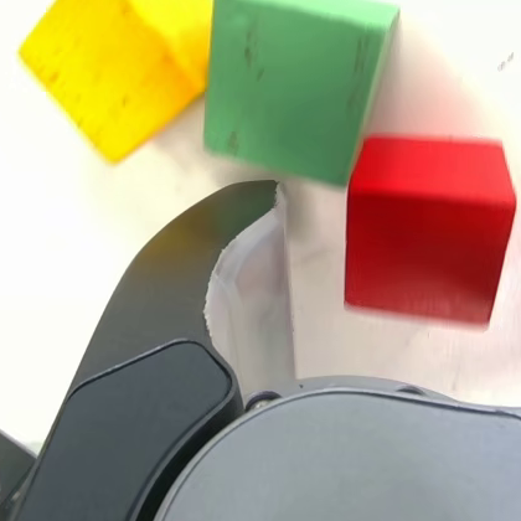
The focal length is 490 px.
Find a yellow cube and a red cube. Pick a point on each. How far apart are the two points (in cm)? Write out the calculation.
Yellow cube: at (117, 46), depth ≈ 12.0 cm
Red cube: at (427, 226), depth ≈ 12.1 cm
Offset in the image plane ≈ 8.9 cm
Depth offset = 12.1 - 12.0 = 0.1 cm
Distance = √(offset in the image plane² + depth offset²) = √(8.9² + 0.1²) = 8.9 cm
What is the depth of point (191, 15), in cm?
13.0
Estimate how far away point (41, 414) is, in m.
0.31
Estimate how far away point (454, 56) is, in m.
0.14
